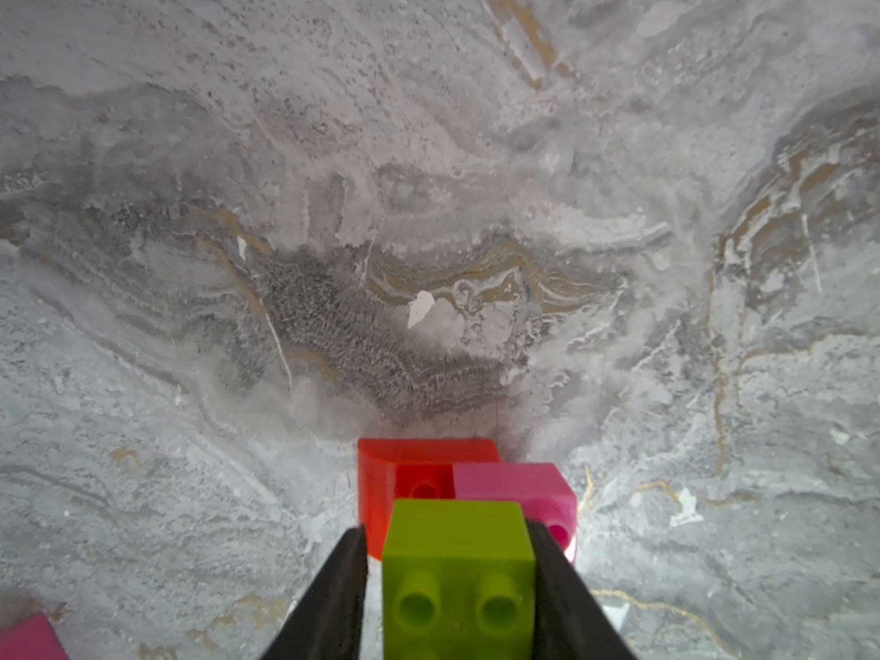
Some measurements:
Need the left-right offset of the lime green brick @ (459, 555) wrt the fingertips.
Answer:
0.003 meters right
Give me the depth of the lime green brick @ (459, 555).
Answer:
about 0.071 meters
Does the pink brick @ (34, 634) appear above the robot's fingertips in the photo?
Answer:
no
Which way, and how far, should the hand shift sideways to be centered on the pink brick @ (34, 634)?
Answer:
0.143 meters left
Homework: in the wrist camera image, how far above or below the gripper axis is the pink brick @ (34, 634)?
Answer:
0.064 meters down
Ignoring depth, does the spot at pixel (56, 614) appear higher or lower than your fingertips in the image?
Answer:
lower
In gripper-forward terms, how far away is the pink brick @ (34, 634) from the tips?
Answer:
about 0.012 meters
